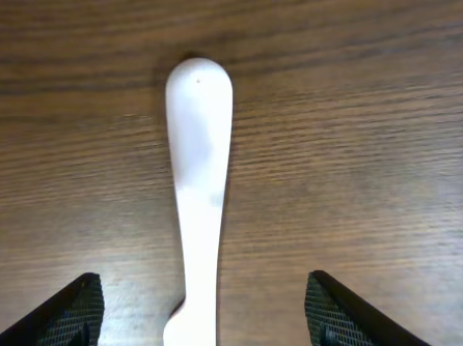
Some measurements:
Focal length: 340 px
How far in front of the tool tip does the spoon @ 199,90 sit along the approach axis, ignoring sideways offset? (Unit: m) 0.040 metres ahead.
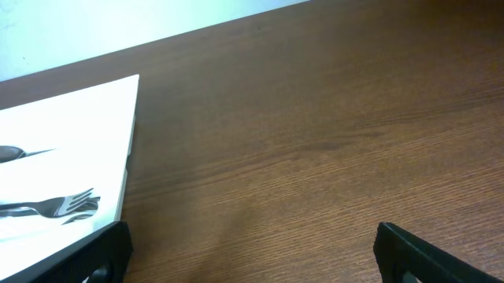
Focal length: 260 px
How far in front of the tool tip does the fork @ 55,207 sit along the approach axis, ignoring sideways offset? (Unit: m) 0.152 metres ahead.
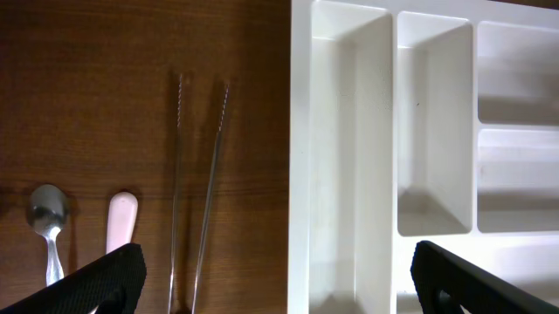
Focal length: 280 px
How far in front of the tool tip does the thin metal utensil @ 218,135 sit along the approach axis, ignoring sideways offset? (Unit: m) 0.173 metres ahead.
